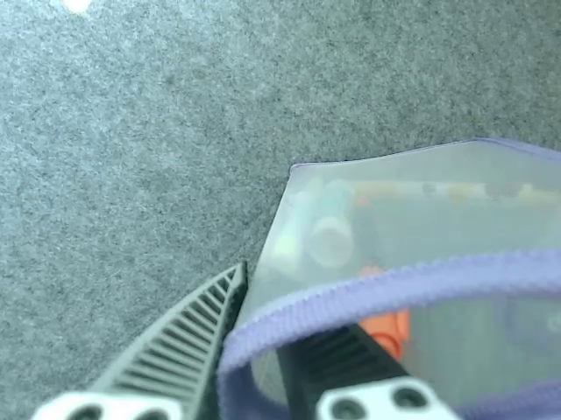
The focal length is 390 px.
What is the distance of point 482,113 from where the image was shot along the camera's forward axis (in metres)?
0.31

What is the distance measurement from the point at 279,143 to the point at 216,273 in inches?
3.88

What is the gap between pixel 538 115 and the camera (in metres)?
0.32

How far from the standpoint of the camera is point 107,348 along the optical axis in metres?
0.24

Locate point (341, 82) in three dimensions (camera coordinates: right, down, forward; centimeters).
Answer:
(4.5, -9.1, 28.5)

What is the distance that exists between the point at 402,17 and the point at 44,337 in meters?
0.33

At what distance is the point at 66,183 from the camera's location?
24.3 centimetres

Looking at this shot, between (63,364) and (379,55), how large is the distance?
0.30 meters

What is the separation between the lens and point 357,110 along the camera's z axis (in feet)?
0.94

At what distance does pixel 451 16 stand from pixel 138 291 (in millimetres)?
306

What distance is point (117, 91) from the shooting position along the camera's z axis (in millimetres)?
252

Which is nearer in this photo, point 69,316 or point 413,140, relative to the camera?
point 69,316

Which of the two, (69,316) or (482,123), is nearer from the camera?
(69,316)

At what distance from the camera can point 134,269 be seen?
0.25 m

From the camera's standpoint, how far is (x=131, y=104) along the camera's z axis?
9.97 inches

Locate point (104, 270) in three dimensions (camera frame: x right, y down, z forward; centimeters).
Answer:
(-10.8, 3.8, 24.6)
